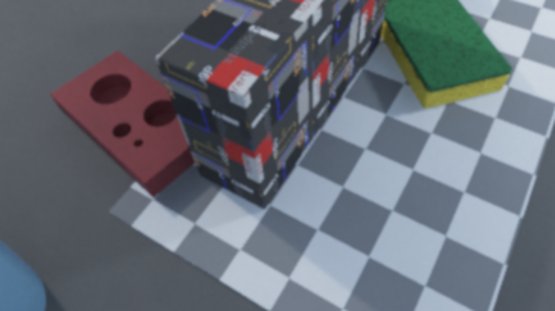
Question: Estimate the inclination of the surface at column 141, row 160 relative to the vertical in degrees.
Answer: 90 deg

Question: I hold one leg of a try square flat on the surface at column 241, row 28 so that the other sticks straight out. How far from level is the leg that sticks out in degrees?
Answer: 90 deg

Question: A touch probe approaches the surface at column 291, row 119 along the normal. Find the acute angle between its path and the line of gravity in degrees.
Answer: 90 deg

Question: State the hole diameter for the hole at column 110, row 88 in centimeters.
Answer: 3.4 cm

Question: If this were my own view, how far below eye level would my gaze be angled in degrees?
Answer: 56 deg

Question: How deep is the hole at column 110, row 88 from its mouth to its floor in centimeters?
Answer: 1.6 cm

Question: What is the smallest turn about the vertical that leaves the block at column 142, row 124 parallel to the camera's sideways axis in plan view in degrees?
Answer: 43 deg

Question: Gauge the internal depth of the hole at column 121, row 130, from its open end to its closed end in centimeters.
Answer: 1.2 cm

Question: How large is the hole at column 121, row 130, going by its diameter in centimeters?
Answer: 1.5 cm

